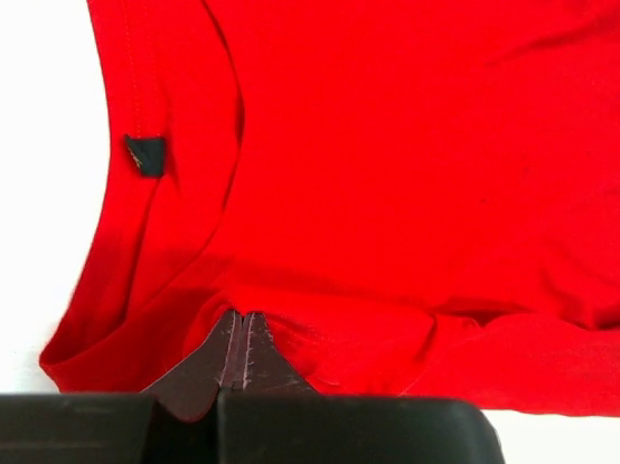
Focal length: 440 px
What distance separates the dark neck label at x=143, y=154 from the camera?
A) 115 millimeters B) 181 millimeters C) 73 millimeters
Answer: B
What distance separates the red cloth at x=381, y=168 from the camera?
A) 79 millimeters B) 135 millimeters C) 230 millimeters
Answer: C
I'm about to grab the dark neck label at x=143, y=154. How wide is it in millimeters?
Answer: 14 millimeters.
